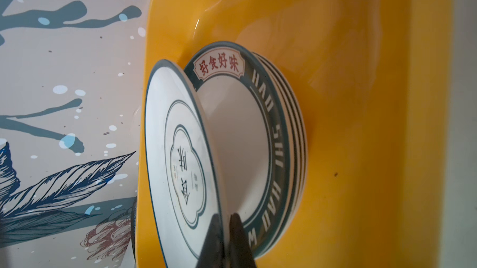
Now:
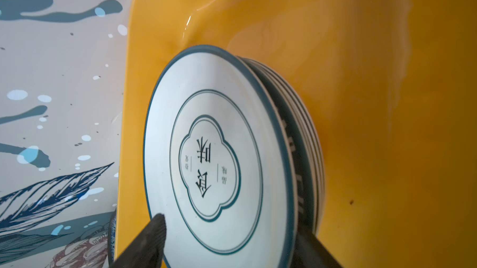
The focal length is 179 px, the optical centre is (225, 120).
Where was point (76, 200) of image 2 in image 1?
[105, 184]
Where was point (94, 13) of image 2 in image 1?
[118, 19]
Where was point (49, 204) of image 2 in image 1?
[83, 186]
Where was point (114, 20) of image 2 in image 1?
[135, 24]
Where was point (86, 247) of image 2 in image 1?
[113, 228]
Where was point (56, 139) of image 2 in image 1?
[89, 128]
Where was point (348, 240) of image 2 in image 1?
[333, 209]
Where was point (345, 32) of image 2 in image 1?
[332, 22]
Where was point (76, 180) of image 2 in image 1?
[105, 166]
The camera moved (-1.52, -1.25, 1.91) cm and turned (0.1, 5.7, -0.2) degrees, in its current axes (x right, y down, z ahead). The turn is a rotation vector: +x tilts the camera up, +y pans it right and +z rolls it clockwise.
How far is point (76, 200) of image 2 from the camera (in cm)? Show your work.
Match in image 1: (105, 184)
Lens distortion: small
Without the rotation = (105, 184) rotated by (-0.1, -5.7, 0.2) degrees = (77, 189)
Shift in y = 189 - 200 = -11 px
Pixels from centre = 189 - 120 = 69 px
Depth = (focal length × move down - pixels from centre × move ahead) / shift = (179 × (-1.25) - 69 × 1.91) / (-11) = (-223.75 - 131.79) / (-11) = -355.54 / (-11) = 32.3 cm
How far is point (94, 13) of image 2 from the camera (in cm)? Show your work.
Match in image 1: (118, 19)
Lens distortion: small, but non-square pixels can throw off triangulation
Estimated depth ≈ 18.3 cm
